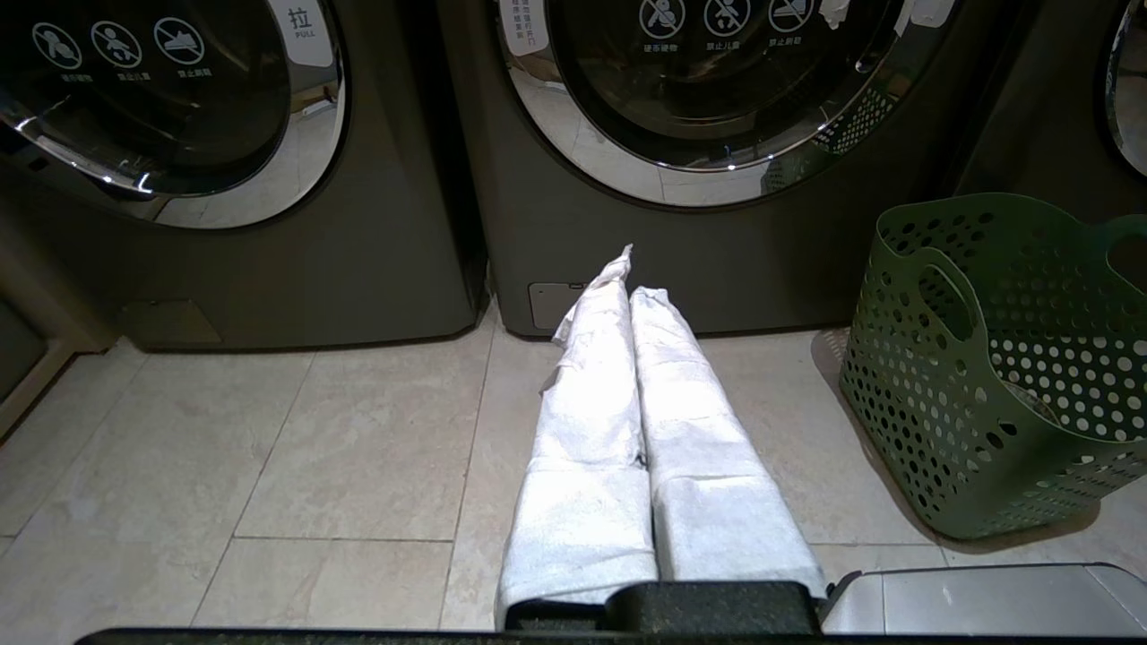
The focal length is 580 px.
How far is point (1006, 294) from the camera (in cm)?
86.0
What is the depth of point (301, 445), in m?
0.946
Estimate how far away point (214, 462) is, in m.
0.932
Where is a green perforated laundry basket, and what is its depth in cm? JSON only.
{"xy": [993, 374], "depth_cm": 58.7}
